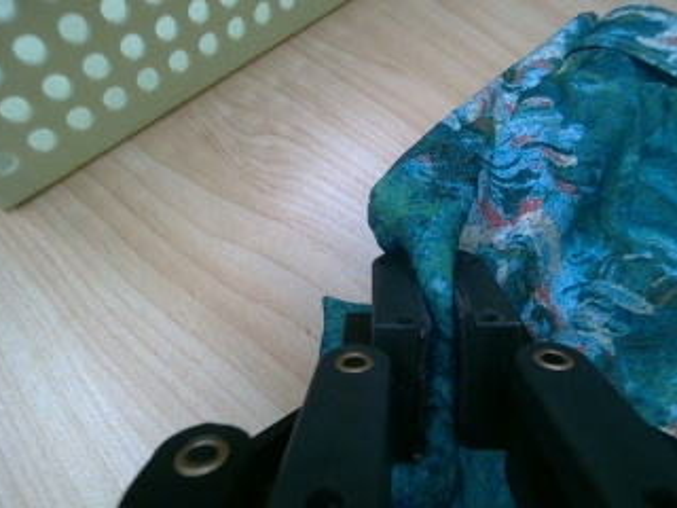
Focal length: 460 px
From this vantage point, how far off is the cloth @ <612, 202>? (Unit: cm)
If something is missing from the image, reply "skip".

13.5 cm

Looking at this photo, is the point at <409, 66> farther from the camera than the point at <37, 197>? (yes/no)

yes

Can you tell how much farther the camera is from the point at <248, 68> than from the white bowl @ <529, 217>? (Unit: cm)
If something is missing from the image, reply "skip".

skip

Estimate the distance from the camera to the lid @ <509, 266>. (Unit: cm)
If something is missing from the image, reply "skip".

skip

Which is farther out, the point at <631, 322> or the point at <183, 413>?

the point at <183, 413>

